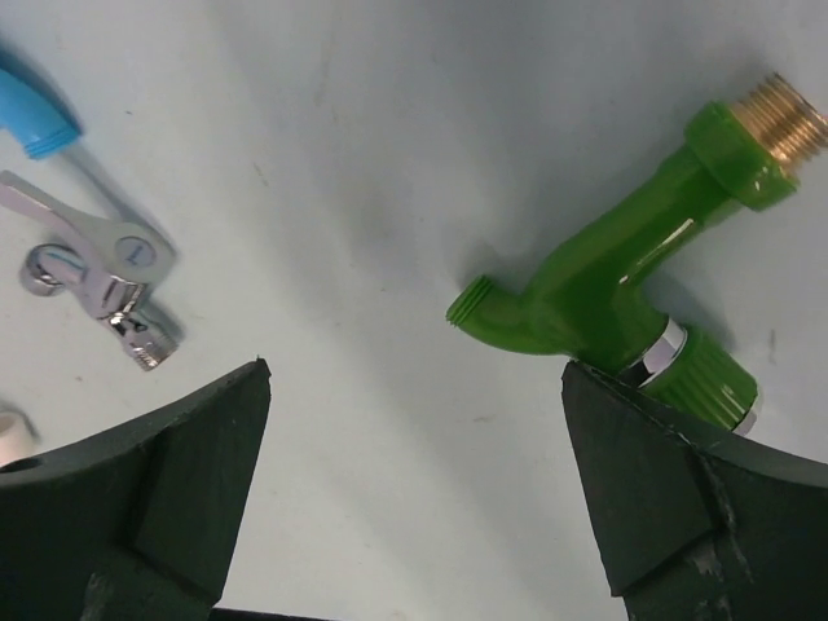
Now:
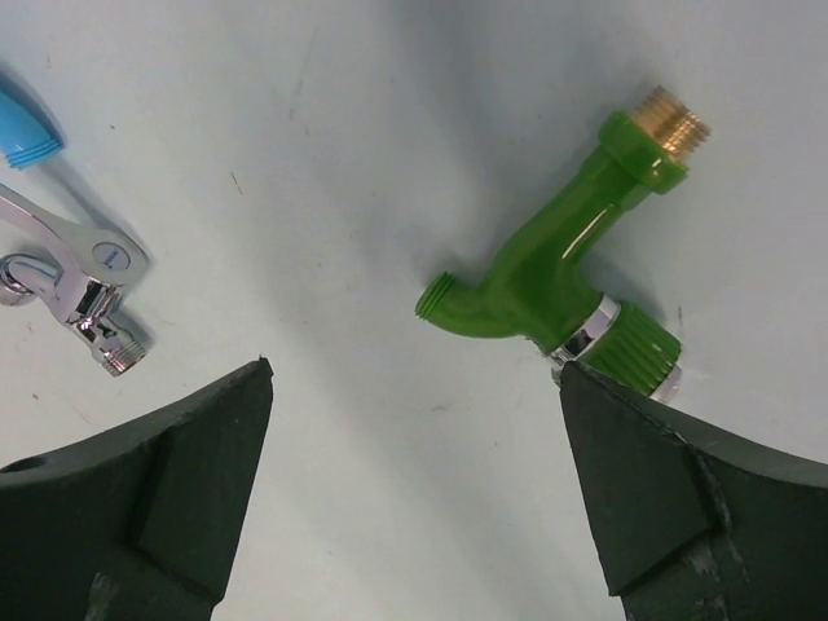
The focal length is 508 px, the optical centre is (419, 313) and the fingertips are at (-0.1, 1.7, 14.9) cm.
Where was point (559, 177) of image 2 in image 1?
[627, 178]
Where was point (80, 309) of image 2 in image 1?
[109, 306]
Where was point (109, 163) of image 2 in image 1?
[128, 152]
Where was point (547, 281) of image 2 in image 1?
[603, 302]
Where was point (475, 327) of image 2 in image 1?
[511, 341]
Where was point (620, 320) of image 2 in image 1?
[686, 353]
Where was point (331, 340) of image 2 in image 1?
[364, 343]
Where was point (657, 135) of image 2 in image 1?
[765, 138]
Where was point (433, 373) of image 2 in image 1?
[469, 382]
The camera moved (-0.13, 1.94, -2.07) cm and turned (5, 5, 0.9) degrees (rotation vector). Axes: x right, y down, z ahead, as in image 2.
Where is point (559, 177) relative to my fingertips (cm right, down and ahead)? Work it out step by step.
Same point in image 1: (627, 178)
Lens distortion: small
With the camera's turn undone = (627, 178) rotated by (-5, -5, -0.9) degrees = (572, 225)
Parallax in y = 225 - 177 = 48 px
Pixels from centre = 225 - 313 = -88 px
Depth = (focal length · move down - pixels from centre · move ahead) / parallax = (508 · 1.94 - (-88) · (-2.07)) / 48 = (985.52 - 182.16) / 48 = 803.36 / 48 = 16.7 cm
Right of the camera = (x - centre x) · depth / focal length = (559 - 419) · 16.7 / 508 = 4.6 cm
Down from the camera = (y - centre y) · depth / focal length = (177 - 313) · 16.7 / 508 = -4.5 cm
Offset = (right, down, depth) - fingertips = (4.6, -4.5, 16.7) - (-0.1, 1.7, 14.9) = (4.7, -6.2, 1.8) cm
Between the fingers? no
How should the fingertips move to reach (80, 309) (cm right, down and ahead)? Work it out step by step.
Same point in image 1: (109, 306)
Lens distortion: small
With the camera's turn undone = (109, 306) rotated by (-5, -5, -0.9) degrees = (44, 357)
Parallax in y = 357 - 309 = 48 px
Pixels from centre = 357 - 313 = 44 px
Depth = (focal length · move down - pixels from centre · move ahead) / parallax = (508 · 1.94 - 44 · (-2.07)) / 48 = (985.52 - (-91.08)) / 48 = 1076.6 / 48 = 22.4 cm
Right of the camera ≈ -15.1 cm
Down from the camera ≈ -0.2 cm
Offset = (right, down, depth) - fingertips = (-15.1, -0.2, 22.4) - (-0.1, 1.7, 14.9) = (-15.0, -1.9, 7.5) cm
Between the fingers? no
